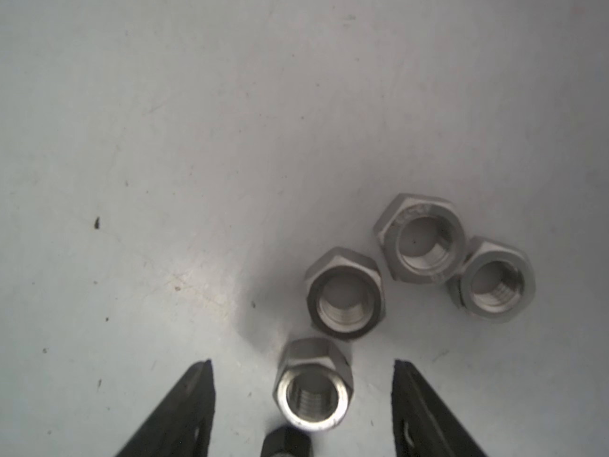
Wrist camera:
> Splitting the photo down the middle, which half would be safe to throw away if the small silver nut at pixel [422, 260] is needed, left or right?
left
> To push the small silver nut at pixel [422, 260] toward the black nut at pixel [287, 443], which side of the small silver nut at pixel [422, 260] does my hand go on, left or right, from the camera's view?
right
